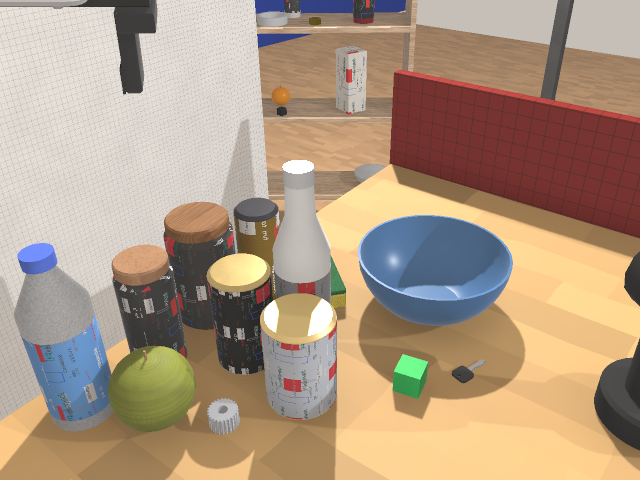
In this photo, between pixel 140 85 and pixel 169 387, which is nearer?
pixel 140 85

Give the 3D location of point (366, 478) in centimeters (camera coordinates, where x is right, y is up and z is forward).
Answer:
(4.3, -21.8, 56.2)

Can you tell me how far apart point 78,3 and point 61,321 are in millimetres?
333

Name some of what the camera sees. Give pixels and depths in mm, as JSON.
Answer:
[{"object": "jar", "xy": [195, 253], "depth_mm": 673}, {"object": "block", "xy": [410, 376], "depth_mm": 630}]

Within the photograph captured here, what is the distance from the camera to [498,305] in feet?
2.52

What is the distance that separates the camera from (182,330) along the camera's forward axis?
67.3cm

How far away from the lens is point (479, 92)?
964 millimetres

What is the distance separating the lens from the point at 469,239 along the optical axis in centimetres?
79.8

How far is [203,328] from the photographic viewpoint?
73.0 cm

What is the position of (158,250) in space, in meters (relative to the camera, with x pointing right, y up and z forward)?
(-0.167, -0.011, 0.633)

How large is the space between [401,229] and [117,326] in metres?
0.62

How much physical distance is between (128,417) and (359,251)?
32.0cm

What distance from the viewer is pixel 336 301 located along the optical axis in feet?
2.50

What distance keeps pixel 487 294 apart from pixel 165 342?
1.150ft

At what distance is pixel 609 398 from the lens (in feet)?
1.95

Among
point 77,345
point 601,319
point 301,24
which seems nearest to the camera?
point 77,345

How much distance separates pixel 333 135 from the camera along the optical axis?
3.33 m

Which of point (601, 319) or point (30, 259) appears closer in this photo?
point (30, 259)
